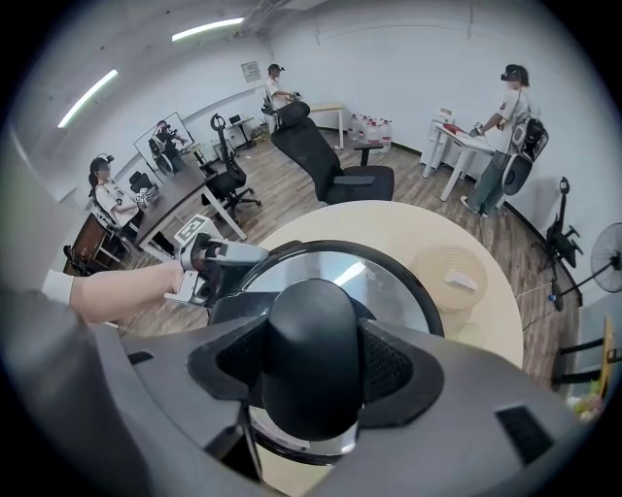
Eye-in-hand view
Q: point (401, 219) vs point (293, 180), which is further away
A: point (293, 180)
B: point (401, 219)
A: A: point (293, 180)
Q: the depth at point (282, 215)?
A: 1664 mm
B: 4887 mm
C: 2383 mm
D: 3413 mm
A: A: 1664 mm
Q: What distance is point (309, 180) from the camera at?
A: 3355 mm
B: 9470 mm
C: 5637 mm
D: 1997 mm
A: D: 1997 mm
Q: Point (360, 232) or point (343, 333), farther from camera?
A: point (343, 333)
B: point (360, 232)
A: B: point (360, 232)
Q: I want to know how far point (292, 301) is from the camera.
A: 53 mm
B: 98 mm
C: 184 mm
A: B: 98 mm
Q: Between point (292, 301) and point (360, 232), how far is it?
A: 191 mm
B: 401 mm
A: B: 401 mm
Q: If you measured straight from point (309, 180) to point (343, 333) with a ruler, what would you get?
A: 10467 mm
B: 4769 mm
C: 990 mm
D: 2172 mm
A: D: 2172 mm
